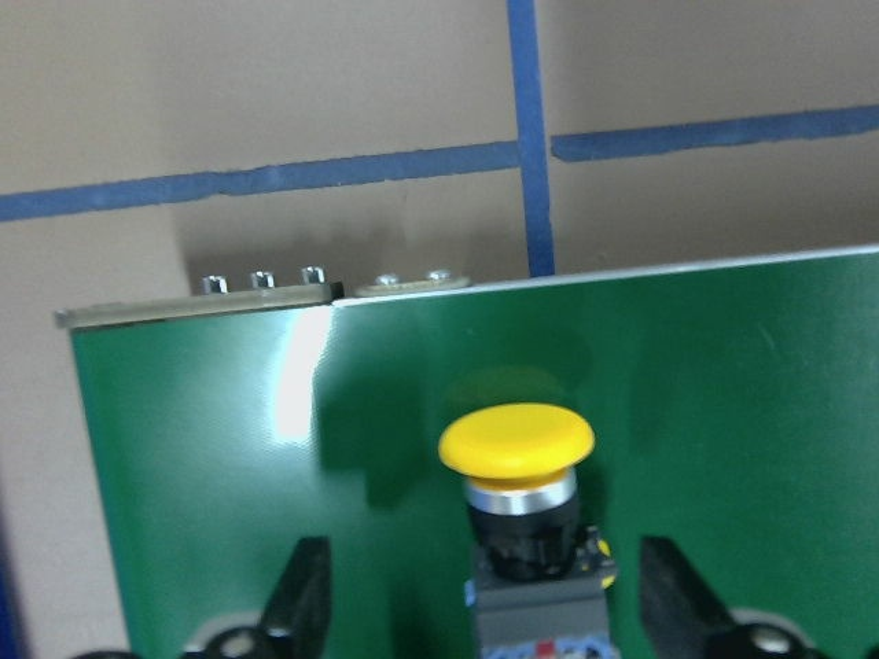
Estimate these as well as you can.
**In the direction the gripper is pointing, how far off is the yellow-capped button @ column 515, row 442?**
1.2 cm

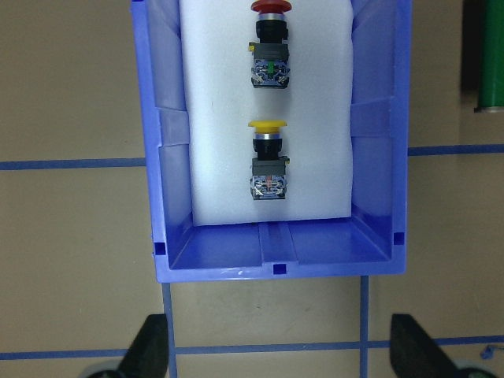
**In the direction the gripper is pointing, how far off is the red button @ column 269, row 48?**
20.0 cm

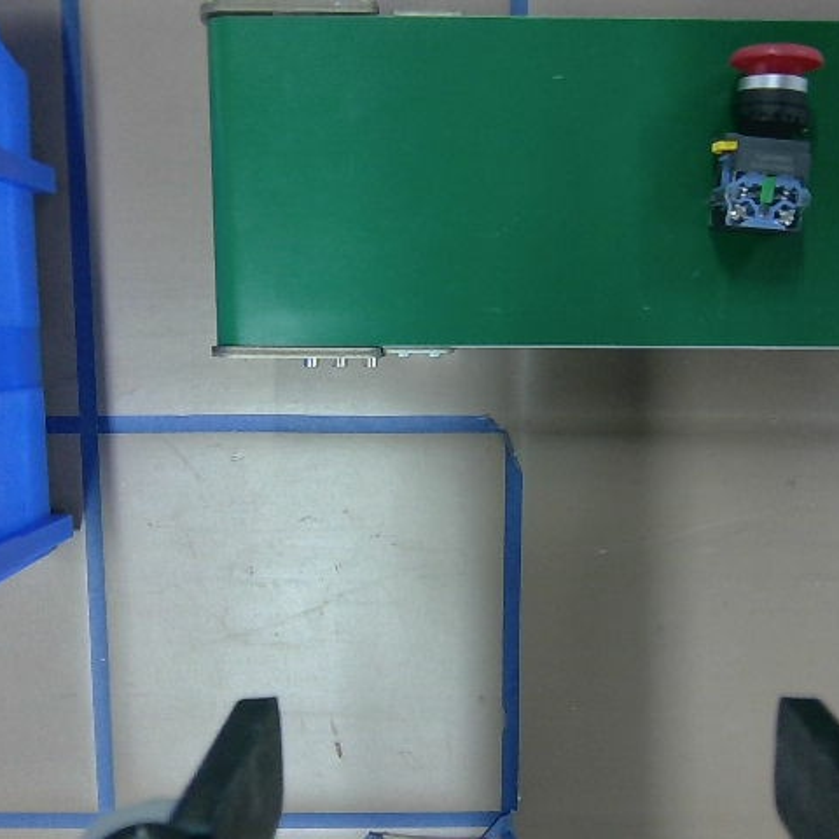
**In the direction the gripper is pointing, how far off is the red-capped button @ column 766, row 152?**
22.6 cm

